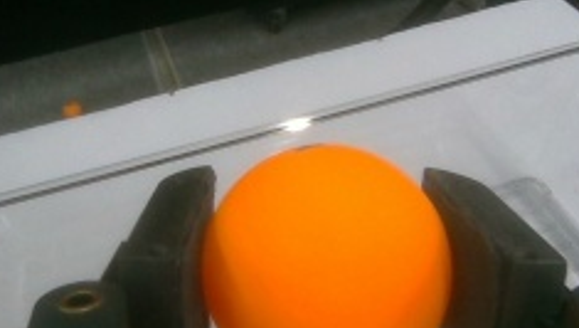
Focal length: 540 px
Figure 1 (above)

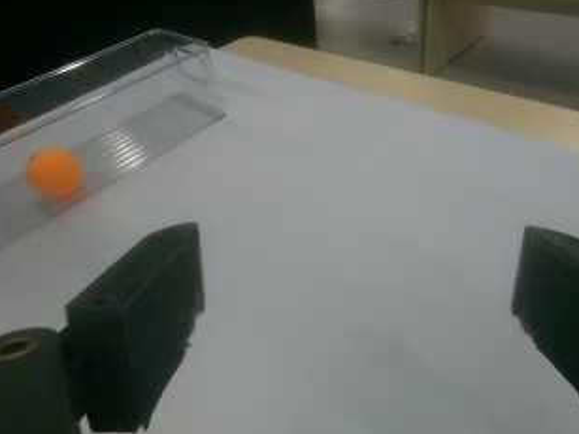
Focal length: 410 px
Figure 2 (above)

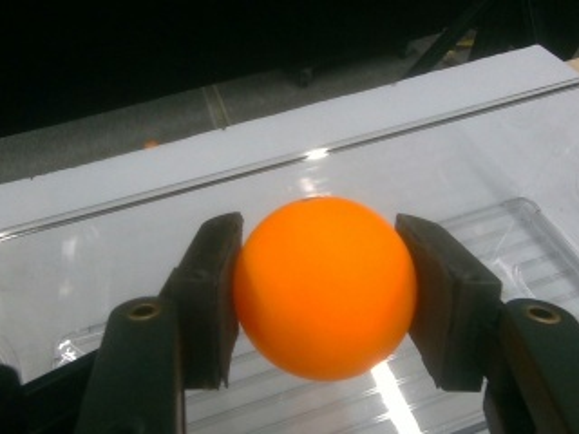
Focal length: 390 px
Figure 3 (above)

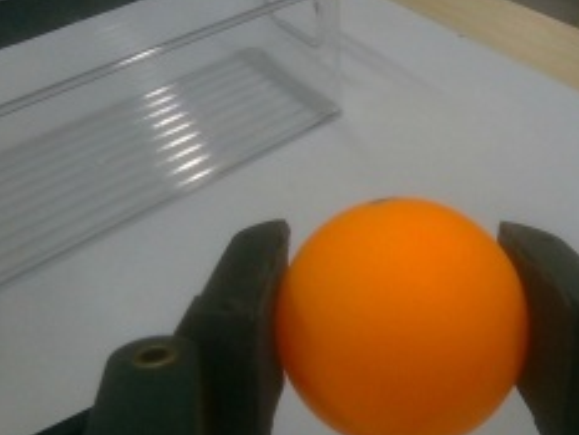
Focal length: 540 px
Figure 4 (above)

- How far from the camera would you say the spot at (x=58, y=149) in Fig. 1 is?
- About 0.26 m.
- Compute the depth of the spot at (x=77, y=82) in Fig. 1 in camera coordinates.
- About 1.26 m.
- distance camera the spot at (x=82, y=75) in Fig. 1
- About 1.27 m.
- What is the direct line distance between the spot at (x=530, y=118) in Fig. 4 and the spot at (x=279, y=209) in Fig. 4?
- About 0.14 m.
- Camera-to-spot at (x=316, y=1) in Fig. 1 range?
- About 1.46 m.
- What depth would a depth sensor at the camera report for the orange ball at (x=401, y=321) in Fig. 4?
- About 0.06 m.
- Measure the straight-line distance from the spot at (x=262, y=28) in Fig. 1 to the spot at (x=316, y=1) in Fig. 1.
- About 0.18 m.
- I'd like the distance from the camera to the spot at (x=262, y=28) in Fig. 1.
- About 1.39 m.
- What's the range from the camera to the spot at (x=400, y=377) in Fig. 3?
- About 0.16 m.
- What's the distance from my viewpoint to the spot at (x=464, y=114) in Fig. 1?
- About 0.20 m.
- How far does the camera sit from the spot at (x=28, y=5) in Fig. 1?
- About 1.03 m.
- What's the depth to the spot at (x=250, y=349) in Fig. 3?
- About 0.17 m.
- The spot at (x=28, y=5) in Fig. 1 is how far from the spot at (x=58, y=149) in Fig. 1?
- About 0.91 m.
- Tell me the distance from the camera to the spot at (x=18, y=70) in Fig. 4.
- About 0.28 m.
